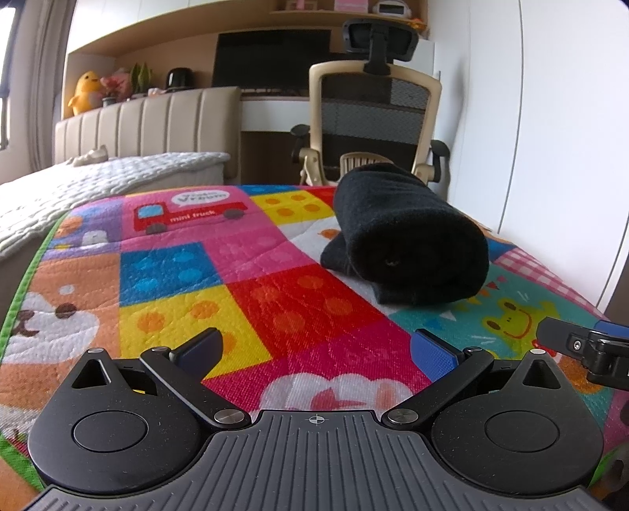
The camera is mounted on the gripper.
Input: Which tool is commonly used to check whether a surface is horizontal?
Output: A spirit level
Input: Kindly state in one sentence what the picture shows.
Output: The picture shows a dark gripper facing a rolled-up dark cloth on a colourful patterned mat in a bedroom.
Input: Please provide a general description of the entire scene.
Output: The photograph shows a bedroom in which a brightly patterned mat lies in front of a dark gripper, with a rolled dark cloth resting on the mat. Behind it are a bed with a pale padded headboard, a mesh-backed office chair, and a desk area with a dark screen. White cabinetry stands along the right side.
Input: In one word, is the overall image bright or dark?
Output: Bright
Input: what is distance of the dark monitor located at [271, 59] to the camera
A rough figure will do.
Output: 1427 mm.
